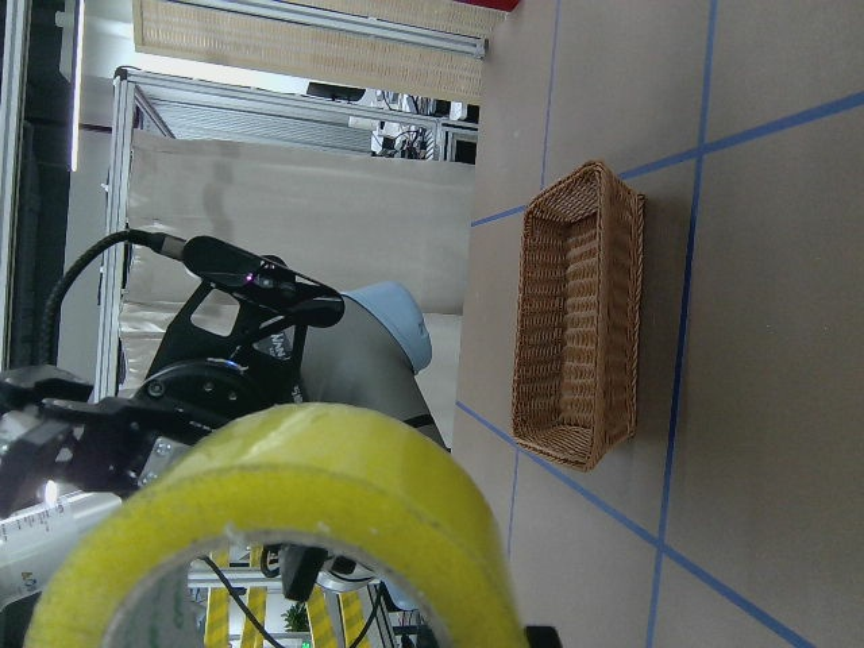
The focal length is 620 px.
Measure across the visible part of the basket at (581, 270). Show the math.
Actual size ~ 34.6 cm
Edge pixels: (571, 465), (584, 165)
Apparent size = sqrt((584 - 571)**2 + (465 - 165)**2) = 300 px
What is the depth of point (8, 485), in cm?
22.2
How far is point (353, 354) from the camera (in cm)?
44.4
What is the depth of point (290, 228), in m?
1.91
